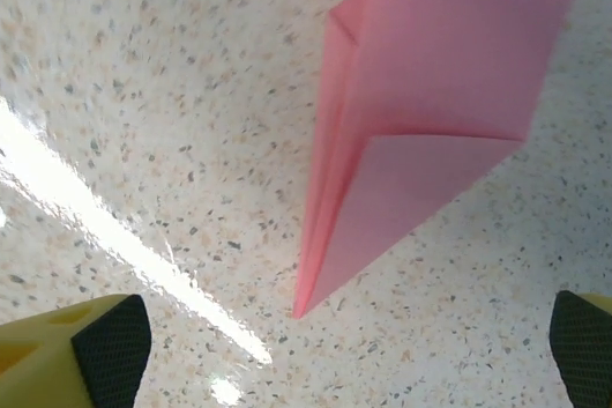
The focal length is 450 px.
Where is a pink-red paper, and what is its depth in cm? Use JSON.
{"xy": [439, 46], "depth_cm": 19.5}
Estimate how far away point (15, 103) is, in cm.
17.2
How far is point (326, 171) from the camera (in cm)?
19.4
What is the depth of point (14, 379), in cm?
6.1
